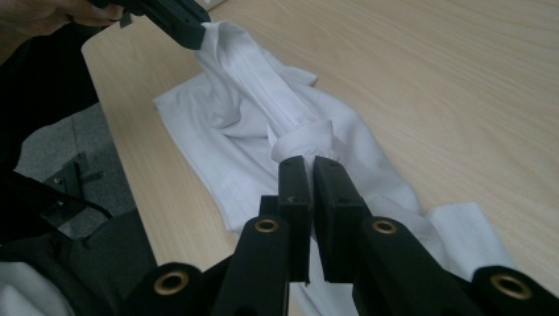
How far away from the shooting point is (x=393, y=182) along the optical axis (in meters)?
0.192

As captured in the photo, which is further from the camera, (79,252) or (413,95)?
(79,252)

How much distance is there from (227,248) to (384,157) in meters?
0.134

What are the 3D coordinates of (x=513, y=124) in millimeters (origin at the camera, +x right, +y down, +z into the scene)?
(169, -24, 205)

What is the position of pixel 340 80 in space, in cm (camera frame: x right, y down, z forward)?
(5.9, -7.4, 27.5)

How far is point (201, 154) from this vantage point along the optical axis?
27.3cm

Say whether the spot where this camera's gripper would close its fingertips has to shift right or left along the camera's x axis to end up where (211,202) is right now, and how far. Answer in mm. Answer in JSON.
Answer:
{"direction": "left", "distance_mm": 66}

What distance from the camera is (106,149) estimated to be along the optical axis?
1376 millimetres

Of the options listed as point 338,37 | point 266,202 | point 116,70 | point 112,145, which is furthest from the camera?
point 112,145

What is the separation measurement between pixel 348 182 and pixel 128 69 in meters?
0.405

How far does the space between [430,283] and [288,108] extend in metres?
0.124

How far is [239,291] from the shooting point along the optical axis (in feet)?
0.165

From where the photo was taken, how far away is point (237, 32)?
19.2 cm

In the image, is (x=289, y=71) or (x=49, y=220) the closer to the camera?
(x=289, y=71)

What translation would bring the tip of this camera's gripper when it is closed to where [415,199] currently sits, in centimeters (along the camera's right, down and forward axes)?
(8.2, 2.1, 7.8)

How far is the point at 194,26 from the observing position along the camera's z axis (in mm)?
192

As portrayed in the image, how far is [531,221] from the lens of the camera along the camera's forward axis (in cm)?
17.1

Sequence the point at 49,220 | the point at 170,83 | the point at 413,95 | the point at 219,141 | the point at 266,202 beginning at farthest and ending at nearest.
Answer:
the point at 49,220, the point at 170,83, the point at 219,141, the point at 413,95, the point at 266,202

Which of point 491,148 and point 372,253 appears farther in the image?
point 491,148

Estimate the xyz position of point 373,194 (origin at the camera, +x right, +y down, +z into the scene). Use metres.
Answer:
(0.061, 0.023, 0.183)

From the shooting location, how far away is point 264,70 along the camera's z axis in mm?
181

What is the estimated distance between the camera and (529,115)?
8.09 inches

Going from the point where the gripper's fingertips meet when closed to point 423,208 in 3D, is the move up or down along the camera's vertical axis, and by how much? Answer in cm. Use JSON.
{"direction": "down", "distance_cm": 2.8}

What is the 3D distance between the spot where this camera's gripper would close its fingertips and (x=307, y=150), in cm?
1.5

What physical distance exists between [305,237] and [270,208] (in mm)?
15

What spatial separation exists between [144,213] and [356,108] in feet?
0.687

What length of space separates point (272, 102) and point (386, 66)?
0.154 metres
